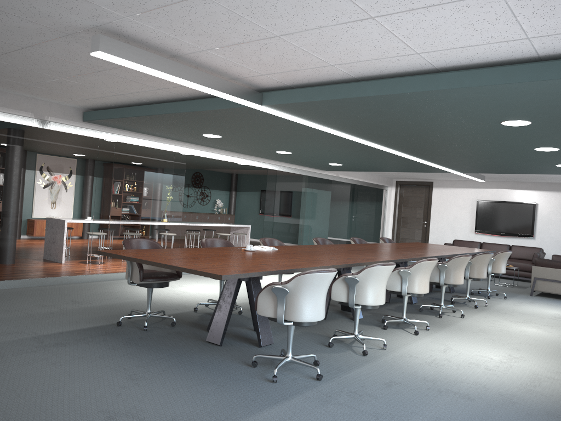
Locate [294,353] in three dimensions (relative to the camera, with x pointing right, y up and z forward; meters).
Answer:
(0.11, -1.14, 3.86)

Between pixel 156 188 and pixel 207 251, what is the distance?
9.94 ft

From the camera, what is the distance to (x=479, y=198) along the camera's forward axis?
12.0 meters

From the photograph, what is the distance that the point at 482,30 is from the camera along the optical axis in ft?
8.68

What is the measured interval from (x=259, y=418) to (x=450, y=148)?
14.5 feet

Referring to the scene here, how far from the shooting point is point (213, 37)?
3.07m

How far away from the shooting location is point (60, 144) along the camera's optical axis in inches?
233

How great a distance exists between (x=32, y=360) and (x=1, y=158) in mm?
3026

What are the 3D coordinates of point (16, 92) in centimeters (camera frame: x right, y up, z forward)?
(-290, 129, 534)

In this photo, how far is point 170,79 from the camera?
3.54 m

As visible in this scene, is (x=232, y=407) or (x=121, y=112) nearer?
(x=232, y=407)

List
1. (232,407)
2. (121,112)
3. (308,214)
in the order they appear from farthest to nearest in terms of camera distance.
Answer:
1. (308,214)
2. (121,112)
3. (232,407)

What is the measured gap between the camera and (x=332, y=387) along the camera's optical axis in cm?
318

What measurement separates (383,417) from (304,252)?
2382 millimetres

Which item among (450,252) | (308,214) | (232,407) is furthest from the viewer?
(308,214)

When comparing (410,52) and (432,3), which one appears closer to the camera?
(432,3)

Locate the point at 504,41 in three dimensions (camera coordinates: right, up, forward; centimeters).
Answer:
(128, 96, 278)

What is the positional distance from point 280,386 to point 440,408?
0.99 m

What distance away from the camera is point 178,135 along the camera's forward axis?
6643 mm

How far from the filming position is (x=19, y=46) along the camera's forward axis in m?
3.58

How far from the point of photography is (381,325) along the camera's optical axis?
5.11 meters

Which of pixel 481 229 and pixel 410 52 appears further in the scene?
pixel 481 229

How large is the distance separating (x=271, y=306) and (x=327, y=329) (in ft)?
5.39
